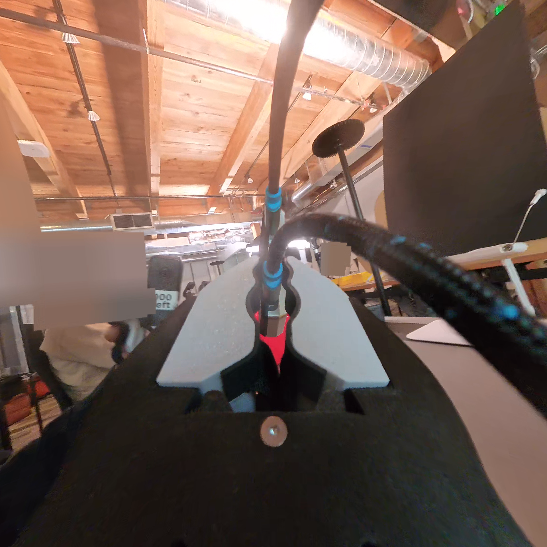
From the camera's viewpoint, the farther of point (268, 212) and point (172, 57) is point (172, 57).
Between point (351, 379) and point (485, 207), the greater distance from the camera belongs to point (485, 207).
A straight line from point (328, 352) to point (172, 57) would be 103 inches long.
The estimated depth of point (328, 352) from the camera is 3 inches.
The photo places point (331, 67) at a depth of 114 inches.
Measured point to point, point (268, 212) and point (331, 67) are 153 inches apart.
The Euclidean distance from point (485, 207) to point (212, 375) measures 21 inches.
